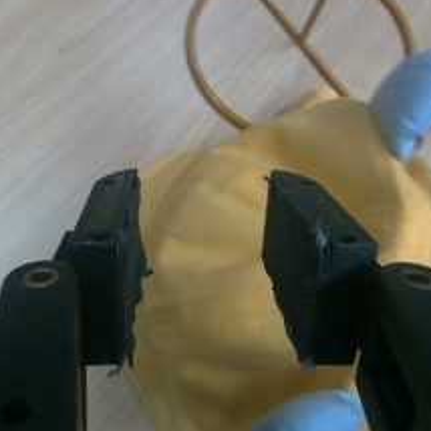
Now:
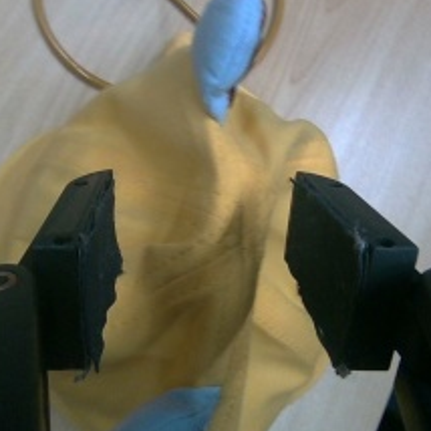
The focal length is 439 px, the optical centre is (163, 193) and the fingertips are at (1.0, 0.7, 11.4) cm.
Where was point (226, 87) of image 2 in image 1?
[418, 133]
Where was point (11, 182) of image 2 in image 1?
[151, 188]
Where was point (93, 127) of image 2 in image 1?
[248, 152]
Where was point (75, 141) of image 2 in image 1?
[230, 162]
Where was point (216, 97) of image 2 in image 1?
[407, 140]
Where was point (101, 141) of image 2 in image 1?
[258, 165]
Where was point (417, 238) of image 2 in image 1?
out of view
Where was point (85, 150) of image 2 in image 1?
[242, 169]
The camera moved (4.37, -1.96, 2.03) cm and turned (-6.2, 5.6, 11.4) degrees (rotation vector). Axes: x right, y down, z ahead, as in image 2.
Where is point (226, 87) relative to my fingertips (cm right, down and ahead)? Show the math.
Same point in image 1: (418, 133)
Lens distortion: small
Corrected for the turn = (418, 133) rotated by (6.2, -5.6, -11.4) degrees = (349, 44)
Shift in x = 349 − 226 = 123 px
Pixels from centre = 349 − 163 = 186 px
Depth = (focal length × move right − pixels from centre × move ahead) ÷ shift = (439 × 4.37 − 186 × 2.03) ÷ 123 = (1918.43 − 377.58) ÷ 123 = 1540.85 ÷ 123 = 12.5 cm
Right of the camera = (x − centre x) × depth ÷ focal length = (226 − 163) × 12.5 ÷ 439 = 1.8 cm
Down from the camera = (y − centre y) × depth ÷ focal length = (87 − 193) × 12.5 ÷ 439 = -3.0 cm
From the fingertips = (right, down, depth) − fingertips = (1.8, -3.0, 12.5) − (1.0, 0.7, 11.4) = (0.8, -3.7, 1.1) cm
Between the fingers? no
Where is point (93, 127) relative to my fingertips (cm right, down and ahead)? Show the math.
Same point in image 1: (248, 152)
Lens distortion: small
Corrected for the turn = (248, 152) rotated by (6.2, -5.6, -11.4) degrees = (191, 93)
Shift in x = 191 − 93 = 98 px
Pixels from centre = 191 − 163 = 28 px
Depth = (focal length × move right − pixels from centre × move ahead) ÷ shift = (439 × 4.37 − 28 × 2.03) ÷ 98 = (1918.43 − 56.84) ÷ 98 = 1861.59 ÷ 98 = 19.0 cm
Right of the camera = (x − centre x) × depth ÷ focal length = (93 − 163) × 19.0 ÷ 439 = -3.0 cm
Down from the camera = (y − centre y) × depth ÷ focal length = (127 − 193) × 19.0 ÷ 439 = -2.9 cm
From the fingertips = (right, down, depth) − fingertips = (-3.0, -2.9, 19.0) − (1.0, 0.7, 11.4) = (-4.0, -3.6, 7.6) cm
Between the fingers? no
